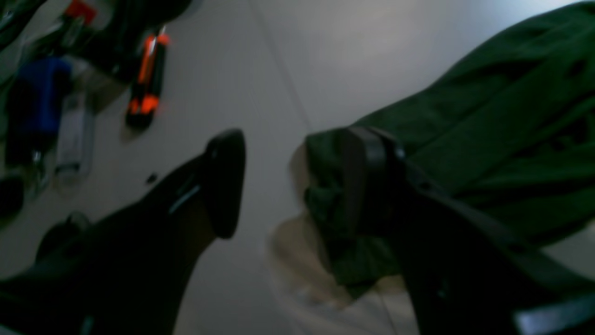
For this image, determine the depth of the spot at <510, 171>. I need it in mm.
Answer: The camera is 228mm from the spot at <510, 171>.
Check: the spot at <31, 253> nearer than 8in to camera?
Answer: no
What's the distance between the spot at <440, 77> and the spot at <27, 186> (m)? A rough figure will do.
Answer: approx 0.62m
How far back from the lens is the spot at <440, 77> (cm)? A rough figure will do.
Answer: It's about 27cm away.
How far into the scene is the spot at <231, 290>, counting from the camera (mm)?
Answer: Looks like 283mm.
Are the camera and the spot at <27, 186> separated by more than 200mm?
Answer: yes
